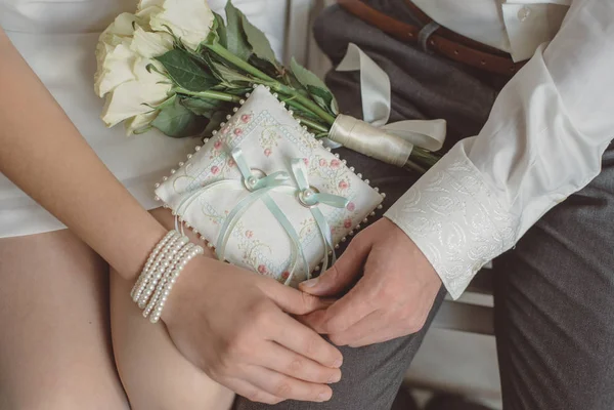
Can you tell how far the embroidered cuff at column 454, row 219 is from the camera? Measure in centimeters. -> About 62.6cm.
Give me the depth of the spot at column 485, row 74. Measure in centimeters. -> I'd estimate 72.1cm.
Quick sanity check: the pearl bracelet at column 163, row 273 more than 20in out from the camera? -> yes
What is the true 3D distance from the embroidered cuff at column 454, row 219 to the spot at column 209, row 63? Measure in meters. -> Close to 0.203m.
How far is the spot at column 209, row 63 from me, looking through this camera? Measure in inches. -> 25.8in.
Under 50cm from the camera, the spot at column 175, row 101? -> no
